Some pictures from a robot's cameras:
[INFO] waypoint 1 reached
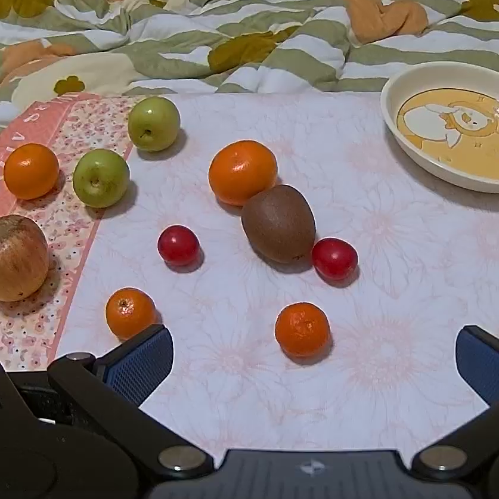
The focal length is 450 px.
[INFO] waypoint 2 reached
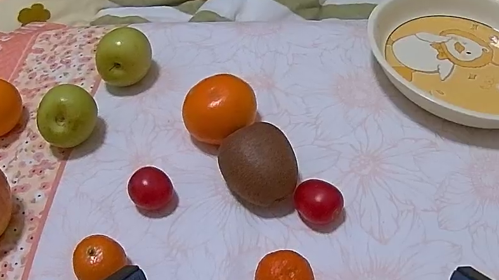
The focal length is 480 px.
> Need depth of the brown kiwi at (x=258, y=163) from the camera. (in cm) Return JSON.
{"value_cm": 32.4}
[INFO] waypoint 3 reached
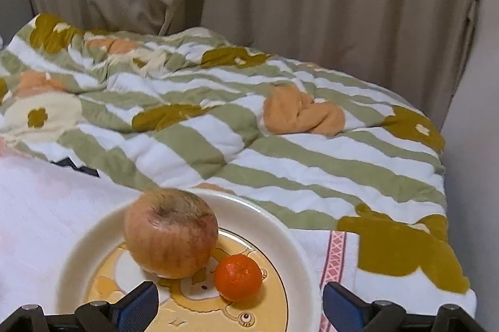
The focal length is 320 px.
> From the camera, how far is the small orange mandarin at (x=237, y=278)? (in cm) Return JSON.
{"value_cm": 23.0}
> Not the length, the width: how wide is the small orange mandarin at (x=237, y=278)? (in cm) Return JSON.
{"value_cm": 3.9}
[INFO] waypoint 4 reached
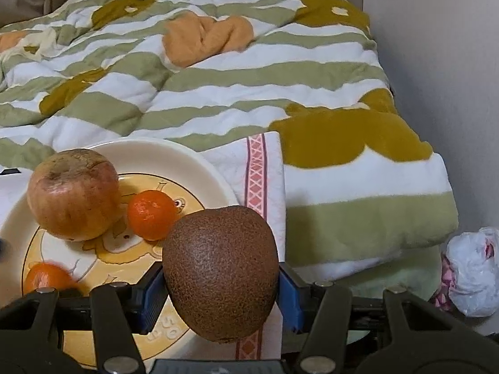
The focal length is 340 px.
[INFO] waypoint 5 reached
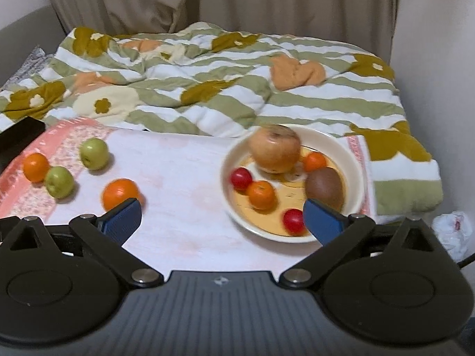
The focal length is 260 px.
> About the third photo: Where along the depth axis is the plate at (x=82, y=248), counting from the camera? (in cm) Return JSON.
{"value_cm": 23.9}
